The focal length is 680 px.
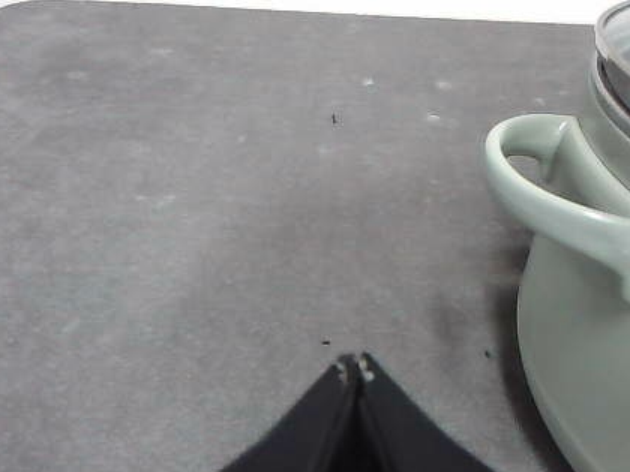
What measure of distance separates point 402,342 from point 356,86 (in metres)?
0.309

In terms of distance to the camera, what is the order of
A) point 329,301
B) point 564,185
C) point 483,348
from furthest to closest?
point 329,301
point 483,348
point 564,185

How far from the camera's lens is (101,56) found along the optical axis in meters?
0.600

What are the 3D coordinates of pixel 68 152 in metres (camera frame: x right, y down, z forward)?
(-0.158, -0.054, 0.448)

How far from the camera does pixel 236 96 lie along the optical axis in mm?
534

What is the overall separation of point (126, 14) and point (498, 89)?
38.3 cm

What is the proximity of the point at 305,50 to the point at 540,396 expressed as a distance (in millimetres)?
462

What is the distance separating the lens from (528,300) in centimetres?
25.8

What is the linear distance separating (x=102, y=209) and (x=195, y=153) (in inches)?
3.27

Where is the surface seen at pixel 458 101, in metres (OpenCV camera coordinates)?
(0.116, -0.109, 0.545)

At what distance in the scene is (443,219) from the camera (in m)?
0.394

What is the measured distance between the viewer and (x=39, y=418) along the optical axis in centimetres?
26.7

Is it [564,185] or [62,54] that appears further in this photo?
[62,54]

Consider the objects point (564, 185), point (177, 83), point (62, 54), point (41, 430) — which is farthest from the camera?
point (62, 54)

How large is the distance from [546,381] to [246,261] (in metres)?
0.170

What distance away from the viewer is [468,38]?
0.681 metres

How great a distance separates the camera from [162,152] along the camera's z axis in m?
0.452

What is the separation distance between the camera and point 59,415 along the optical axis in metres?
0.269

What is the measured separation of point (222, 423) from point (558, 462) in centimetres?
12.9

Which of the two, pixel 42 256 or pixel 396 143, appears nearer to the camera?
pixel 42 256

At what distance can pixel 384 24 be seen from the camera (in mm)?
708

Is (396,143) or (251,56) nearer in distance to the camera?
(396,143)

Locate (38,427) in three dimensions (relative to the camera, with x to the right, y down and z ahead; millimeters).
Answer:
(-104, 72, 264)
